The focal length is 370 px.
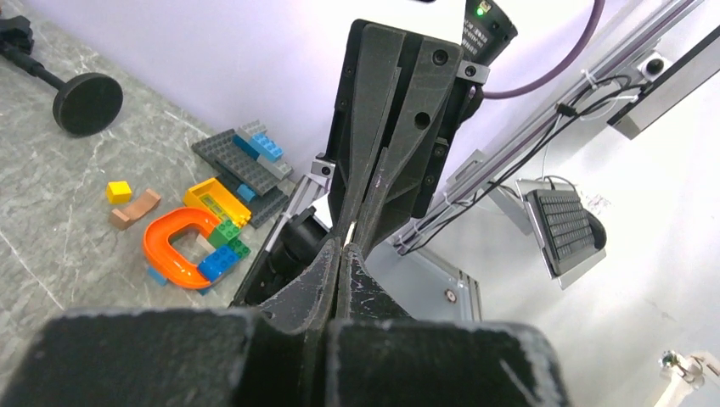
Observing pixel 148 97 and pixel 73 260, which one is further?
pixel 148 97

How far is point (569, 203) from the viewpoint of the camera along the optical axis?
75.1 centimetres

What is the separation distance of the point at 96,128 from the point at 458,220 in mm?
875

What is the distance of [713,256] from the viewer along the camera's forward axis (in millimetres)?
1041

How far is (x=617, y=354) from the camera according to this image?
1.375 m

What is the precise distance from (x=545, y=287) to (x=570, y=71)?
29.69 inches

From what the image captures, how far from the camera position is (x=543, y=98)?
2.444 ft

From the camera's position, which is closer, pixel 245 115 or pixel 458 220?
pixel 245 115

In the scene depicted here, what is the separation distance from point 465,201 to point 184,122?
63.1cm

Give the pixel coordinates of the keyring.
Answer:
[349,231]

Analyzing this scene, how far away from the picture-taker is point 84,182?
21.61 inches

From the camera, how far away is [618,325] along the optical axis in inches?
50.24

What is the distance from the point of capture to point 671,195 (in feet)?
3.099

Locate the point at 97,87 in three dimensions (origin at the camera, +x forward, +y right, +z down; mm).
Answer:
(564, -408, -184)

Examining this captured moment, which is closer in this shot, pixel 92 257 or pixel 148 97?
pixel 92 257

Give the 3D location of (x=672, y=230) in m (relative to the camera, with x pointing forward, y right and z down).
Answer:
(1.008, 0.873, 0.068)

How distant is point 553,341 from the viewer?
138.3cm

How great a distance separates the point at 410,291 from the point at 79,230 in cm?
64.3
